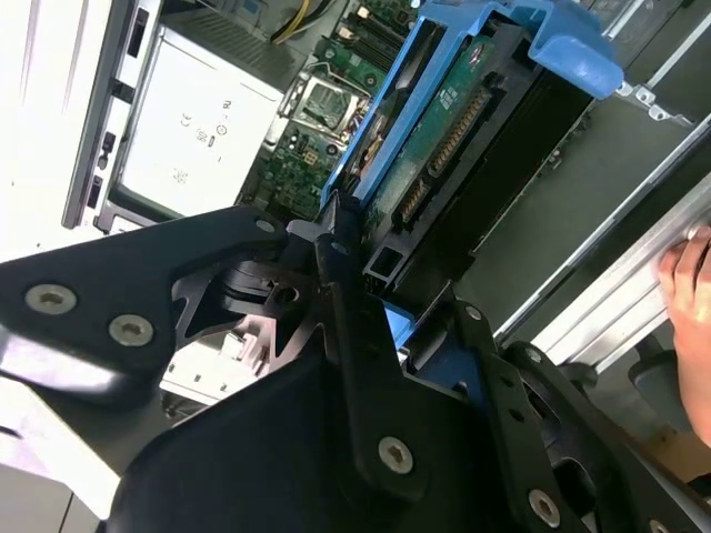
Please compare the disk seen at [444, 121] and pixel [41, 295] and say which is nearer to the camera.
pixel [41, 295]
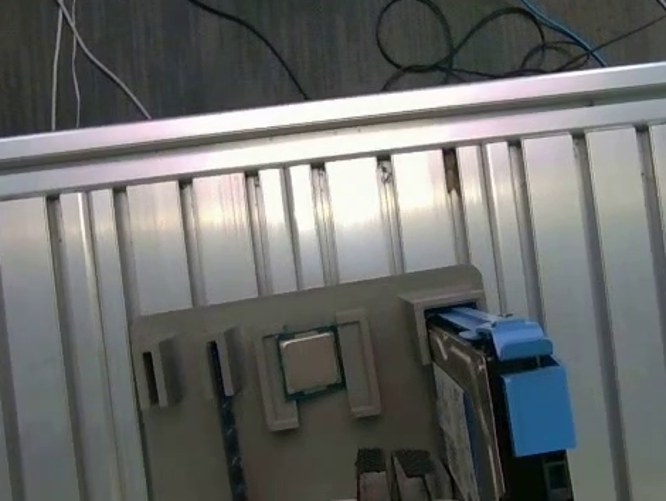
Please compare pixel [496, 460] and the small silver square chip seen at [311, 361] and say which is nearer to the camera.
pixel [496, 460]
